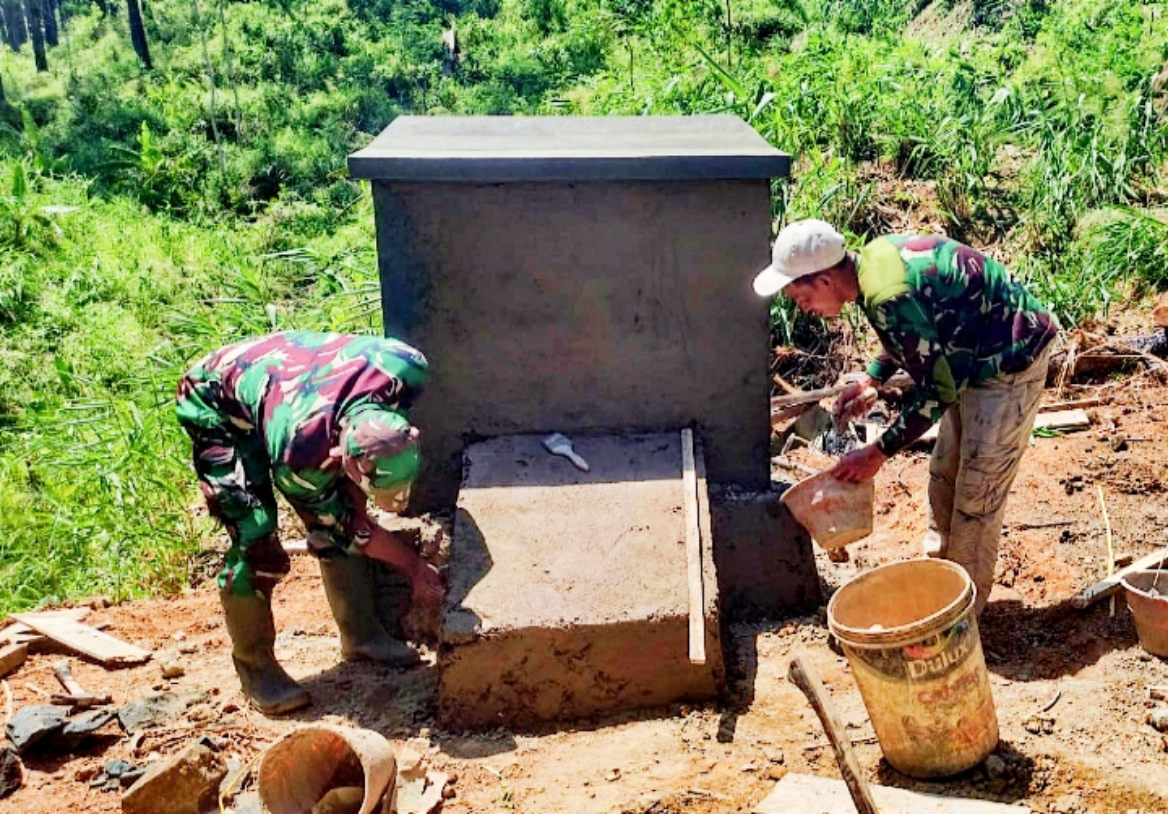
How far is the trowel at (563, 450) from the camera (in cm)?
484.2
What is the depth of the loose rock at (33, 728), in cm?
406.6
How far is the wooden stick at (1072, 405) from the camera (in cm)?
657.8
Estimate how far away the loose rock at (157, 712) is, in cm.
424.2
